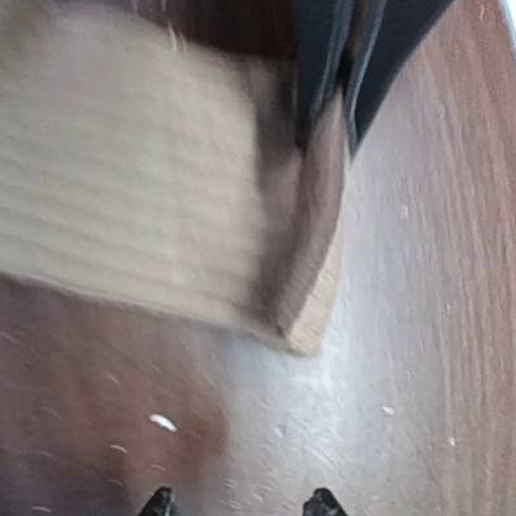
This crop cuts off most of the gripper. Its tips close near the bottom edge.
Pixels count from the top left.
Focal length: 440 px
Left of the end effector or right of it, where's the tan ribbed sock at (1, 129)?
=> Left
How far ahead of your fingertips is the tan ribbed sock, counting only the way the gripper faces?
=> Roughly 54 mm
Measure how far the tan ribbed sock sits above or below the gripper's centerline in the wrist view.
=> 81 mm up
